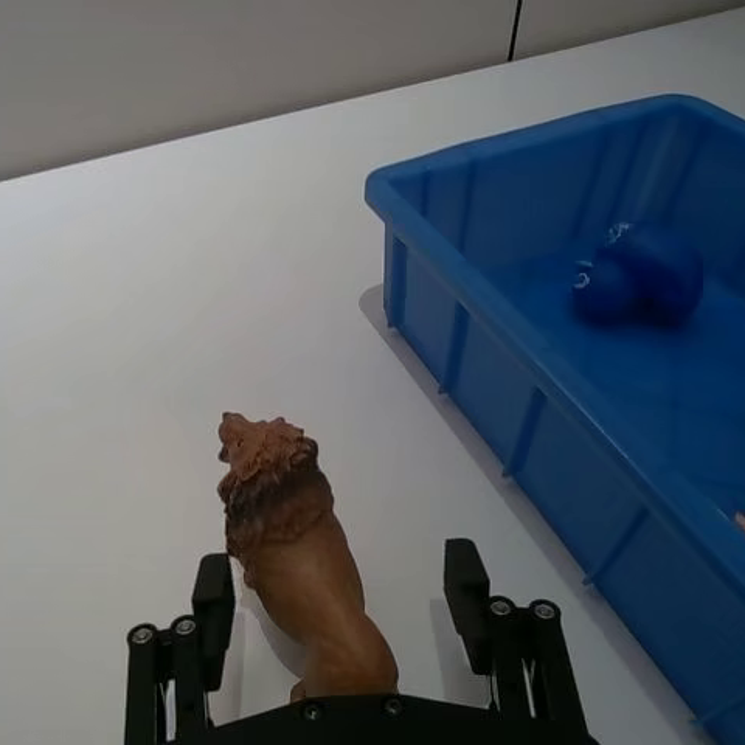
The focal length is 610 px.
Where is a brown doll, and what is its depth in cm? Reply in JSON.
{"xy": [286, 539], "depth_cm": 15.6}
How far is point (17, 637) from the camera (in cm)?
19.3
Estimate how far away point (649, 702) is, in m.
0.183
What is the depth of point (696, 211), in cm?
29.4
